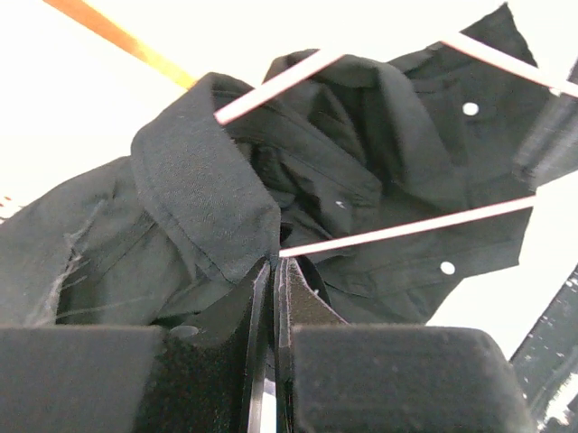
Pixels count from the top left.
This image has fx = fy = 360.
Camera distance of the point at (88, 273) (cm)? 20.8 centimeters
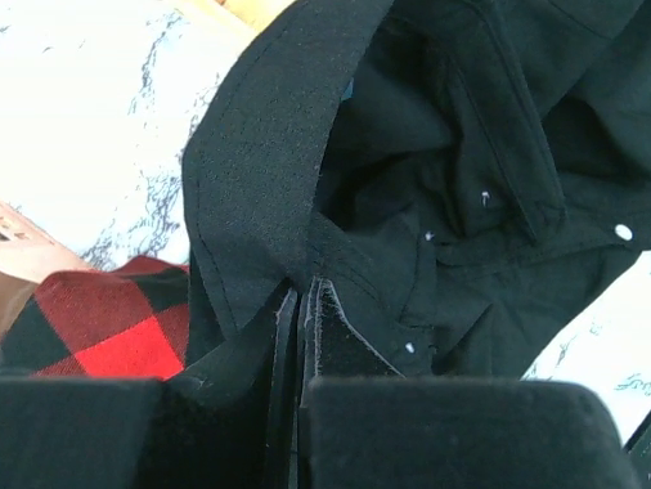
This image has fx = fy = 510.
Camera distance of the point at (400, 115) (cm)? 25.1 centimeters
